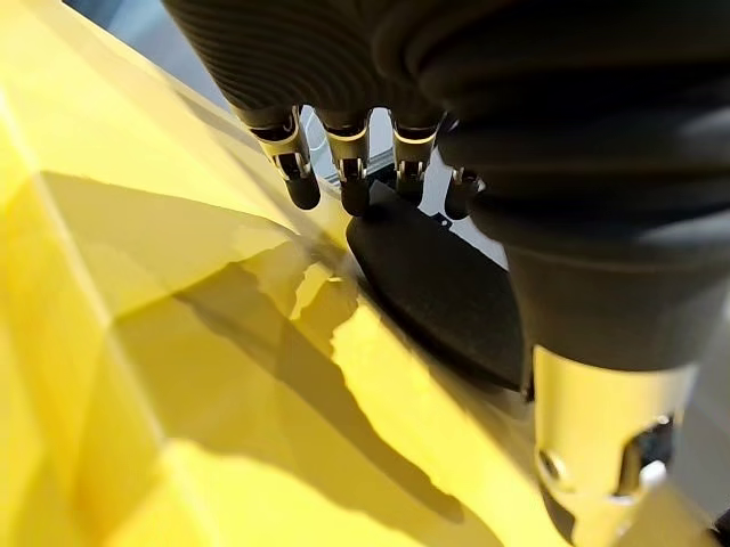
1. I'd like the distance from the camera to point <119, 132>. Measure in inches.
Approximately 5.0 inches.
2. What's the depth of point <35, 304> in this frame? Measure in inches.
Approximately 2.9 inches.
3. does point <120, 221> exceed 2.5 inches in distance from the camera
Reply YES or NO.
YES.
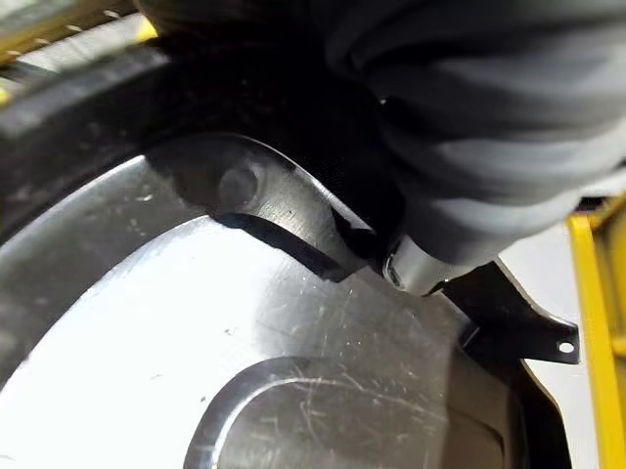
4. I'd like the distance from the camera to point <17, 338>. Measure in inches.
Approximately 2.7 inches.
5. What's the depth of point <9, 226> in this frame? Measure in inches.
Approximately 2.7 inches.
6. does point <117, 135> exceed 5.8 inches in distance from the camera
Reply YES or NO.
NO.
